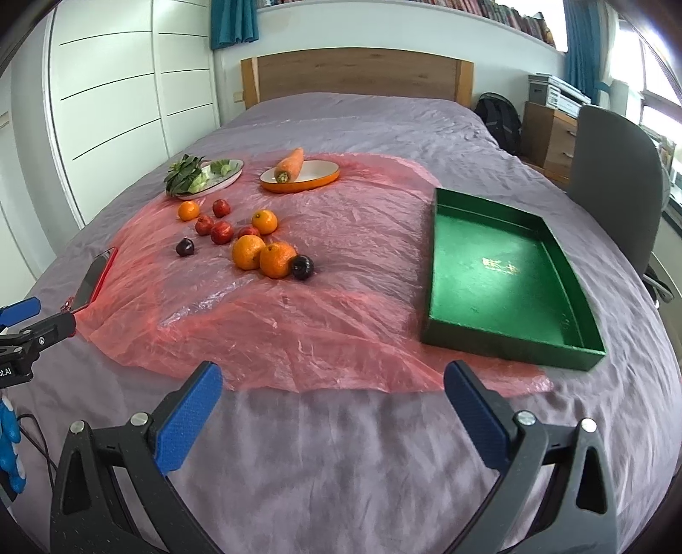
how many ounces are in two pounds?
32 ounces
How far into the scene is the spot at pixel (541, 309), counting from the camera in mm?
243 mm.
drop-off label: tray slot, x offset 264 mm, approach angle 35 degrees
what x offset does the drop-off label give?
264 mm
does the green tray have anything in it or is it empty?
the green tray is empty.
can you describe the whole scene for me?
it's a bedroom with a large bed covered in a greyish purple sheet, and a thin red plastic sheet lies on top with oranges, red and dark fruit, and two plates of vegetables. a green tray sits to the right and black and blue gripper jaws reach in from the bottom and left. behind the bed there's a wooden headboard, a shelf of books, blue curtains, a backpack and a grey chair.
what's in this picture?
a bed with a reddish plastic sheet spread on it, holding fruit and plates of vegetables next to a green tray, with robot grippers in the foreground.
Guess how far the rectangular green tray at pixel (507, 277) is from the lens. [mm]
284 mm.
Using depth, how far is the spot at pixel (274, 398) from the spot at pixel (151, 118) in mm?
1548 mm.
